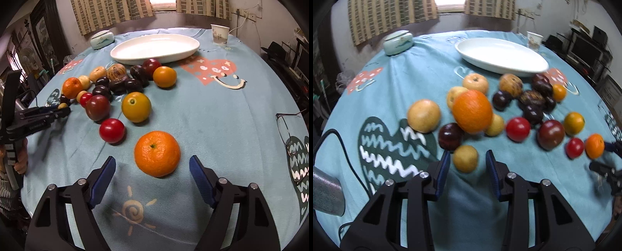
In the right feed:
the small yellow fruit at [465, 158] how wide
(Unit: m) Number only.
0.026

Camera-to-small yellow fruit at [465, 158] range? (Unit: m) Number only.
0.108

